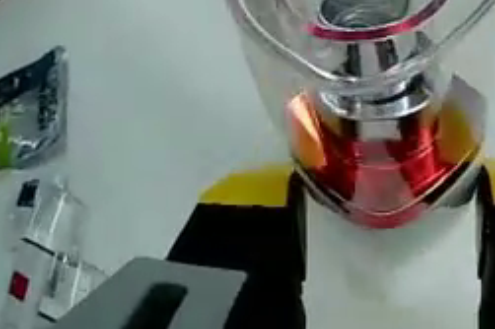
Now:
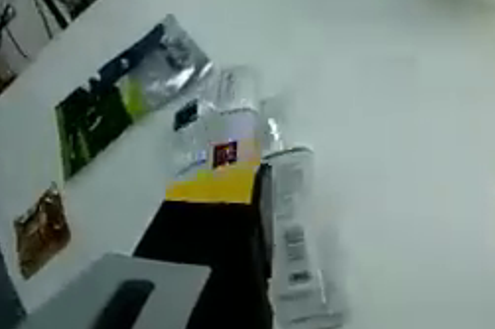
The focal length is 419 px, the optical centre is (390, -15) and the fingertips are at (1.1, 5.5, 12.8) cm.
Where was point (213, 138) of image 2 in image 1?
[19, 257]
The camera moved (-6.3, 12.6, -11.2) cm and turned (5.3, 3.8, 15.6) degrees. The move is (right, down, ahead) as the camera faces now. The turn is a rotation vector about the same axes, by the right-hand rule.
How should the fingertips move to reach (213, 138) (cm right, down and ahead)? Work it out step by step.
Match in image 1: (19, 257)
Lens distortion: too large to triangulate
Depth: about 19.3 cm
Right of the camera: about -9.1 cm
Down from the camera: about 8.0 cm
From the fingertips = (right, down, depth) - fingertips = (-9.1, 8.0, 19.3) - (1.1, 5.5, 12.8) = (-10.2, 2.5, 6.5) cm
Would closing now pinch that exact spot? no
